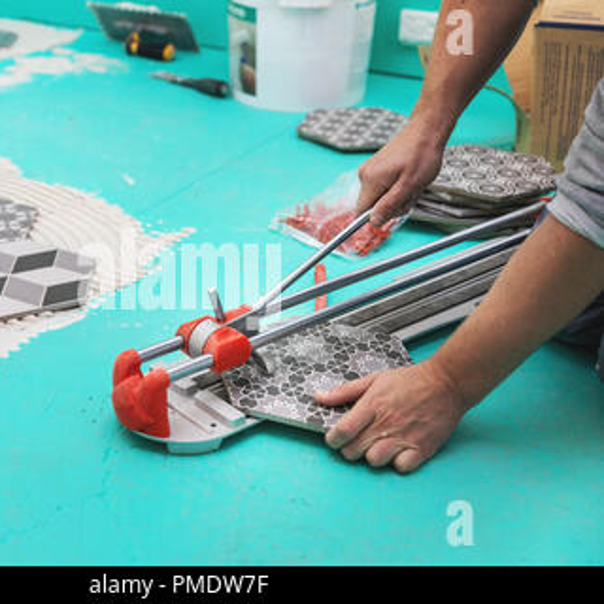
Input: Distance of the tile cutter near (244, 321) relative to the plastic bag with red contents near (335, 219)? Answer in centimetres. Digits only.
Output: 40
Input: Tell me the distance from the viewpoint to the screwdriver near (197, 83). Answer in centimetres. Digits only.
Output: 224
Input: Tell me how far into the scene the plastic bag with red contents sits, measured from the camera. Answer in centimetres. Digits only.
Output: 168
Input: Estimate the distance from the camera to the tile cutter. Answer in centimetres. Digits only.
Output: 133
